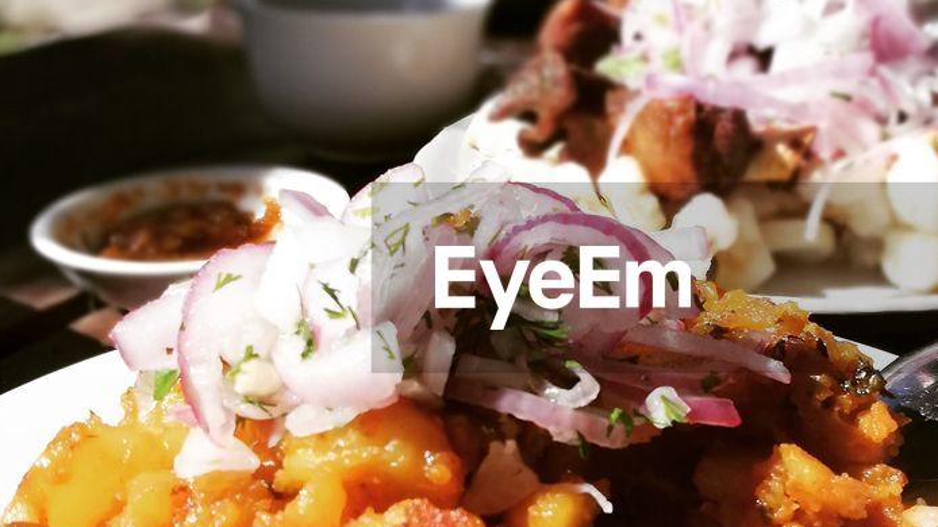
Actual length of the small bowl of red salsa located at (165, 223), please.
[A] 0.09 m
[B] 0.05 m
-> [A]
